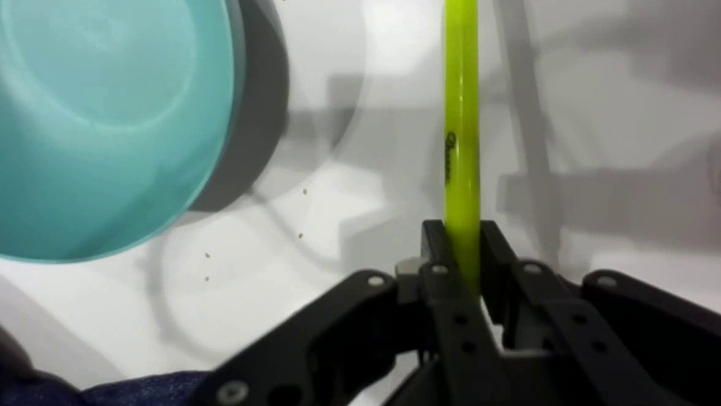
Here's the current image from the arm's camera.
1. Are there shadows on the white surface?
Yes, several grey shadows fall across the white surface.
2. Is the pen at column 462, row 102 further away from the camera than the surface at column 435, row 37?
no
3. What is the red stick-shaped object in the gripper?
The stick-shaped object in the gripper is yellow-green, not red, and it looks like a pen or marker.
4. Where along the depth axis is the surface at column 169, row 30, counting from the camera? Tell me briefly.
About 21.2cm.
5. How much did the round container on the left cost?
I can't tell its price from the photo.
